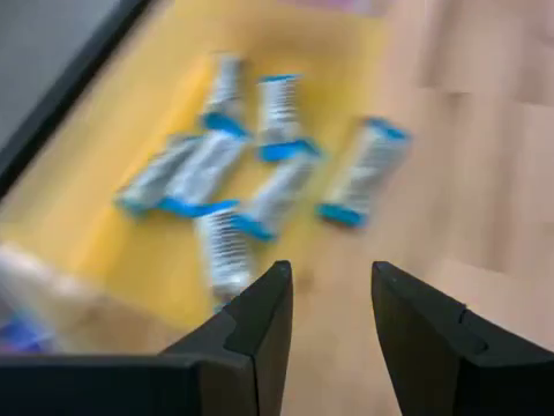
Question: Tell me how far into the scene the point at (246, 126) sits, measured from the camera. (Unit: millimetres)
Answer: 328 mm

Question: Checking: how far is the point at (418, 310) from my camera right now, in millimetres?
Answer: 73 mm

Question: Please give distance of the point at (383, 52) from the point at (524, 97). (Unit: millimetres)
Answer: 129 mm

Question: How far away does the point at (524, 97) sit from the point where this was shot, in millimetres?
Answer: 301 mm

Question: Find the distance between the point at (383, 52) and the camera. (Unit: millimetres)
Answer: 350 mm

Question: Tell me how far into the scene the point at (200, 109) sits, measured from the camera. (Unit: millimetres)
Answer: 352 mm

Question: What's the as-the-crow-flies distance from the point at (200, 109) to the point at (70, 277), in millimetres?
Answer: 179 mm

